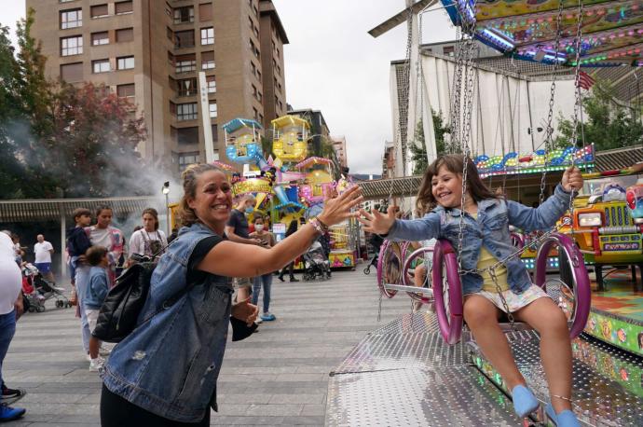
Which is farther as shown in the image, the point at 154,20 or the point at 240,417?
the point at 154,20

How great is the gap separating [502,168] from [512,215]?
49.4ft

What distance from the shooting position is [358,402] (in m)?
2.48

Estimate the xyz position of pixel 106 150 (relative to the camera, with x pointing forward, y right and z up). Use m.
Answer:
(26.70, -12.60, 3.69)

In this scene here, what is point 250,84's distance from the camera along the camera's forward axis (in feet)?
145

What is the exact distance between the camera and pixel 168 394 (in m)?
1.67

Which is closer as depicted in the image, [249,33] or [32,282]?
[32,282]

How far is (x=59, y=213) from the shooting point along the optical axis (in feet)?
70.7

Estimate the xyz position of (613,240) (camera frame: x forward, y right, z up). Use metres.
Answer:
(4.64, 2.98, -0.27)

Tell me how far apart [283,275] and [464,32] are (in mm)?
12622

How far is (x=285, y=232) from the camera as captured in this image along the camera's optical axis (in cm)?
1680

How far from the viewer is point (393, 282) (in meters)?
4.43

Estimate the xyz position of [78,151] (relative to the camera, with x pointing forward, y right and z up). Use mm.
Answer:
(25000, -13335, 3404)

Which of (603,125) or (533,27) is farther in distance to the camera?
(603,125)

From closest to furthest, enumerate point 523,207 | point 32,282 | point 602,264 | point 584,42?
1. point 523,207
2. point 602,264
3. point 584,42
4. point 32,282

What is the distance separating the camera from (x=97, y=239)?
5859 mm

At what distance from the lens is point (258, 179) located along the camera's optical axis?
17.8 metres

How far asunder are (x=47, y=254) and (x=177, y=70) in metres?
33.4

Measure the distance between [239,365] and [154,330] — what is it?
3.58 m

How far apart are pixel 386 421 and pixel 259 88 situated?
161ft

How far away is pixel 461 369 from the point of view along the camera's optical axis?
3.06 meters

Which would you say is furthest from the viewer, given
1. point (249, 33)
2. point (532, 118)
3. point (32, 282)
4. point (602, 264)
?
point (249, 33)

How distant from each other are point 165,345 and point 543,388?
1.90 metres
